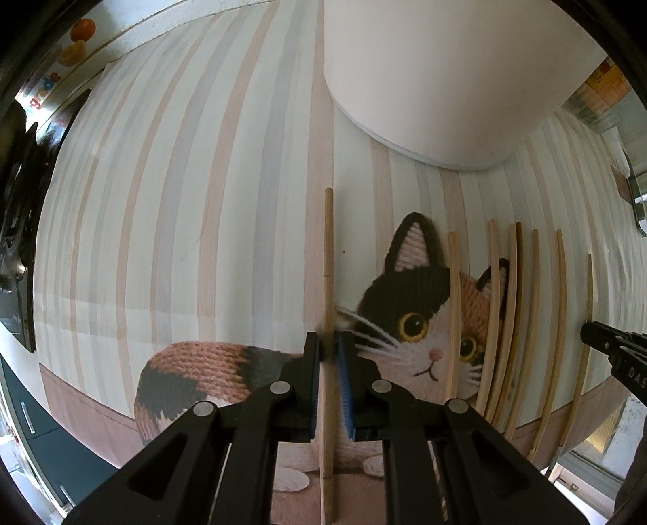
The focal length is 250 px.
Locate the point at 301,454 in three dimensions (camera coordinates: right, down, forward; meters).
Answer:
(-0.015, 0.114, 0.126)

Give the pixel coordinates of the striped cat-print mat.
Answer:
(182,226)

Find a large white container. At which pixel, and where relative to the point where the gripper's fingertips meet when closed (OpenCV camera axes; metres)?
[437,81], offset (0.048, -0.118, -0.056)

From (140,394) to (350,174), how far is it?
21.4 cm

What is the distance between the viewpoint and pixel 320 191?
0.139m

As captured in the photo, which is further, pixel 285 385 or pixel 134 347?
pixel 134 347

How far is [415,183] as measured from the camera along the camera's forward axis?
139 millimetres

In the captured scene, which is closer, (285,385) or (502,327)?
(285,385)

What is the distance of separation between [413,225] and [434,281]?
0.035 metres

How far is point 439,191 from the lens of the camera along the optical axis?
13.8cm

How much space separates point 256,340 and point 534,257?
197 millimetres

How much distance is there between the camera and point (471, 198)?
0.450 ft

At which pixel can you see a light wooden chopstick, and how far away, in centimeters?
(328,259), 13.6 centimeters

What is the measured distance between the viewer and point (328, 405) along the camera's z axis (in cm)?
12.6

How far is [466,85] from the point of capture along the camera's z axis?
0.228 feet

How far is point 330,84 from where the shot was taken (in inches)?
5.13

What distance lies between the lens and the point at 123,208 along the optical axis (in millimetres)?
142

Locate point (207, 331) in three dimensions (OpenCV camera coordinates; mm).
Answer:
(-70, 34, 133)
